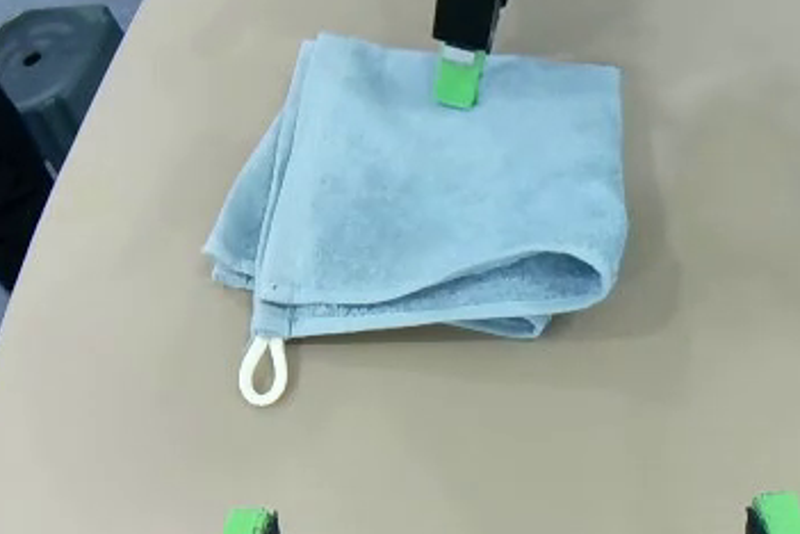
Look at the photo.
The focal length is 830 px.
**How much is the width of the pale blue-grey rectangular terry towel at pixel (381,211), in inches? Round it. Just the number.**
8

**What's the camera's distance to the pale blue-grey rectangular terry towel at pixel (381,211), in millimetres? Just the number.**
400

